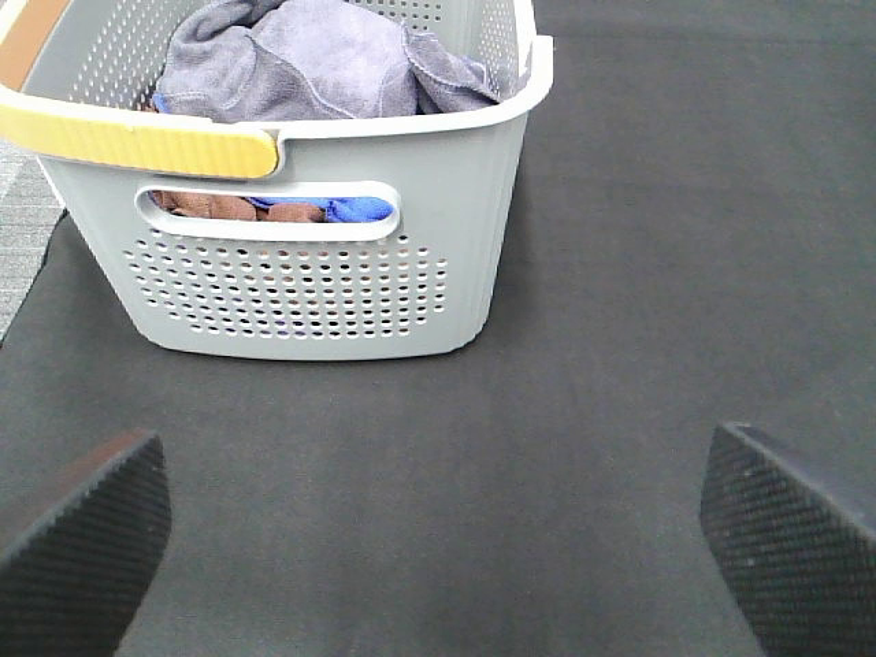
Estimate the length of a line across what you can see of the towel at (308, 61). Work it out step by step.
Real size ≈ 23.5 cm
Edges: (166, 61), (475, 61)
Size in pixels = 475 - 166 = 309 px
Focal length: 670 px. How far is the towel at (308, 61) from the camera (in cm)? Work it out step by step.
Distance from the camera = focal length · real size / size in pixels = 670 · 23.5 / 309 = 51.0 cm
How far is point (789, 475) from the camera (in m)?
0.097
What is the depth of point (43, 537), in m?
0.085
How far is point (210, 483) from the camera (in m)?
0.378
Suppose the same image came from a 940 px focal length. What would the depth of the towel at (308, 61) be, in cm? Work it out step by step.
Distance from the camera = focal length · real size / size in pixels = 940 · 23.5 / 309 = 71.5 cm
